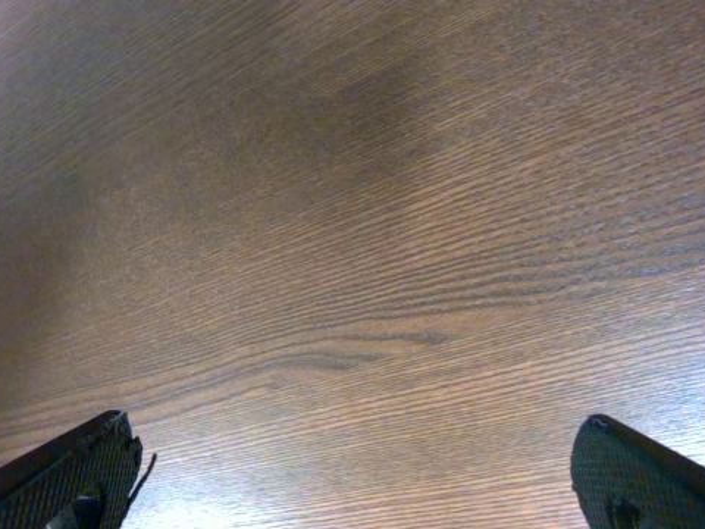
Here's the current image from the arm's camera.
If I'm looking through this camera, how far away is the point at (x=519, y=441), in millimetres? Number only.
221

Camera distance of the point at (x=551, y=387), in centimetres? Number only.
21.5

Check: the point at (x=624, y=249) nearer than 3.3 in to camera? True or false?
false

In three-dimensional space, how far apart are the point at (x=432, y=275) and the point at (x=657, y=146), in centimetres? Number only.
10.9

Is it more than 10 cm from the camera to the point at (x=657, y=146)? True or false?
true

